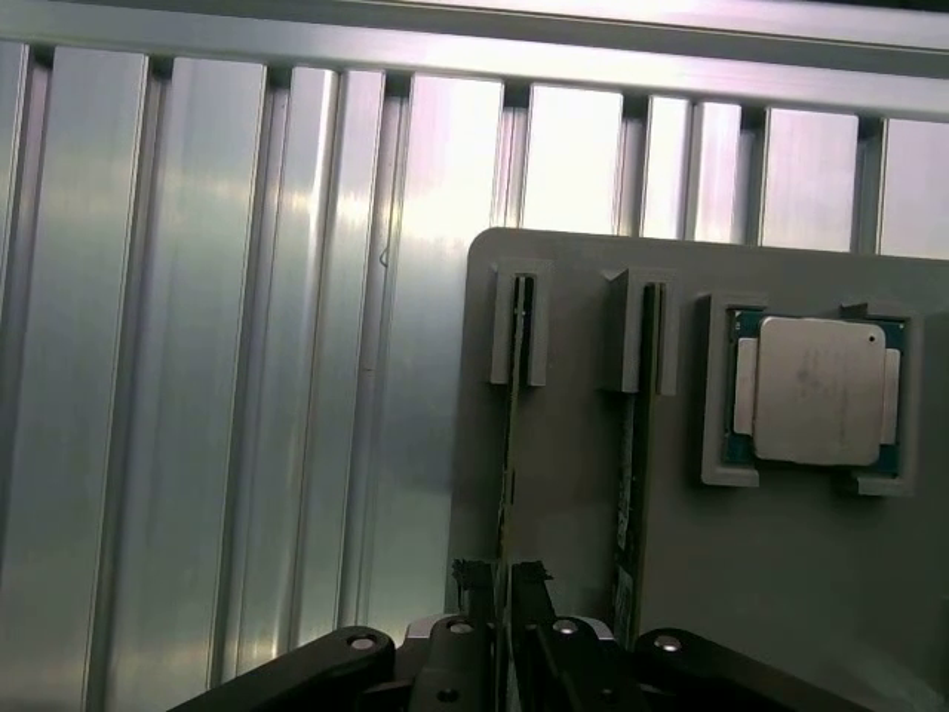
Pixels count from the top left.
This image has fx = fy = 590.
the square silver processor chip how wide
3.8 cm.

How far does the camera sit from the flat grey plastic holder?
18.2 cm.

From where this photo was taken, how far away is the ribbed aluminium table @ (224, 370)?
19.0 cm.

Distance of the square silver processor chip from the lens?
17.1 cm.

